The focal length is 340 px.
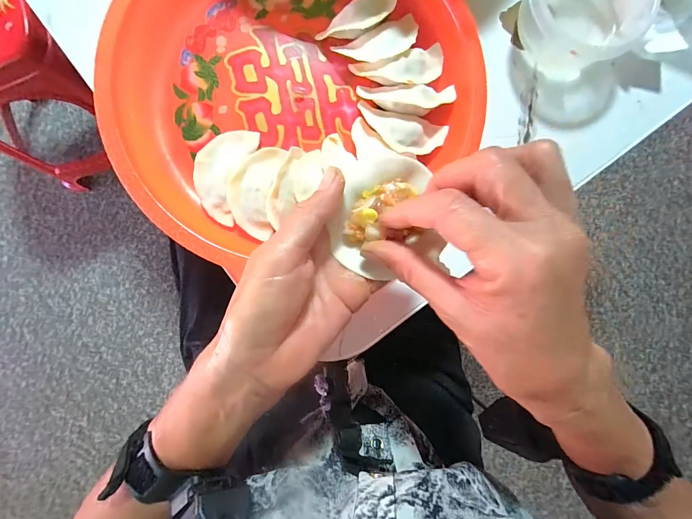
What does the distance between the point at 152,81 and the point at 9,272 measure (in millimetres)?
992

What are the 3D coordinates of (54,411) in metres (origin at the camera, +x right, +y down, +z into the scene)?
(-0.777, 0.406, 0.894)

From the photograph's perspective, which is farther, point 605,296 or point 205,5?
point 605,296

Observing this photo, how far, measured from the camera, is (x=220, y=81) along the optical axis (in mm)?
282

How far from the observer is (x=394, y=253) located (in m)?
0.18

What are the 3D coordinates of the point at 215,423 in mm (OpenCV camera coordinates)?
(-76, 96, 197)

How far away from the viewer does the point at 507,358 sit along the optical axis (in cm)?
15.6

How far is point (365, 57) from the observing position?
275mm

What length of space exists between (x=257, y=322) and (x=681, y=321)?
1269 millimetres

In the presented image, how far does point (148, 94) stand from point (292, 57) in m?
0.12

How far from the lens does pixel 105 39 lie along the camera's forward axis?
253 millimetres

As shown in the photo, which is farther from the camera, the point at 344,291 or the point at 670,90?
the point at 670,90

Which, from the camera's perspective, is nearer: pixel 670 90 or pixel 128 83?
pixel 128 83

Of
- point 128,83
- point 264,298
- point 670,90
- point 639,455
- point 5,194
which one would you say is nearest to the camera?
point 264,298

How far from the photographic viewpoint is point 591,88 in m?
0.31

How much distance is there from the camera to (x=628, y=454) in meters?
0.19

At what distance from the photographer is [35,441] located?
0.89 m

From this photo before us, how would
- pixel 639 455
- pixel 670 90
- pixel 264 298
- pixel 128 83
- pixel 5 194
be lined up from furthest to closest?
pixel 5 194
pixel 670 90
pixel 128 83
pixel 639 455
pixel 264 298

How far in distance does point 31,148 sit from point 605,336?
1.69 meters

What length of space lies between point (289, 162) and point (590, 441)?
0.26 metres

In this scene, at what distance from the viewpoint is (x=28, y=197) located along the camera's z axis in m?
0.92

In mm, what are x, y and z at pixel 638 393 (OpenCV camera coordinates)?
(806, 369, 924)

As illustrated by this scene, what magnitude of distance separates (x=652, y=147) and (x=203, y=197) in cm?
125.9
